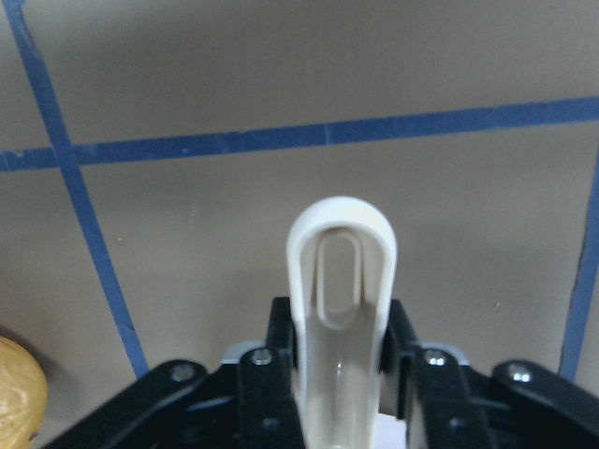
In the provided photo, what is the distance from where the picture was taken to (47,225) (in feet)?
0.745

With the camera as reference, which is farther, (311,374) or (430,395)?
(311,374)

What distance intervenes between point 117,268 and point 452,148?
0.597 ft

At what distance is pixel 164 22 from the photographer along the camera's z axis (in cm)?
18.6

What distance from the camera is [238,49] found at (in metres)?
0.188

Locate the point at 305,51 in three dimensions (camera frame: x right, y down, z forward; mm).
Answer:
(1, -74, 186)

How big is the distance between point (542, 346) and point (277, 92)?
7.41 inches

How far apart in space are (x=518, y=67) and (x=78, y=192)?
8.42 inches

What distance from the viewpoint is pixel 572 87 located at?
0.182 metres

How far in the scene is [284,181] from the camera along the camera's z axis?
20.8 centimetres

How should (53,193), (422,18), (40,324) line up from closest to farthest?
(422,18) < (53,193) < (40,324)

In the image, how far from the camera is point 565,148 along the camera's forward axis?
190mm

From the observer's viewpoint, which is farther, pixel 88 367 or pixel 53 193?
pixel 88 367

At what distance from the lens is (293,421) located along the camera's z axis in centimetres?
8.3

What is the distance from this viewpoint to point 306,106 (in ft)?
0.637

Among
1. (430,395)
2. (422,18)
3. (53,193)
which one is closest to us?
(430,395)

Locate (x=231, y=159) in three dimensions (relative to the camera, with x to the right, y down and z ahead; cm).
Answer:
(-3.4, -3.1, 20.7)

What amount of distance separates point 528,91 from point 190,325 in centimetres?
20.5

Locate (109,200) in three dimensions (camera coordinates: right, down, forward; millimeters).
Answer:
(-99, -12, 220)

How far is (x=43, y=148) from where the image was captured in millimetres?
212

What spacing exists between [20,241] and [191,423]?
7.30 inches

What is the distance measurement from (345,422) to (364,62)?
0.479 feet

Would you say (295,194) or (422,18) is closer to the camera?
(422,18)
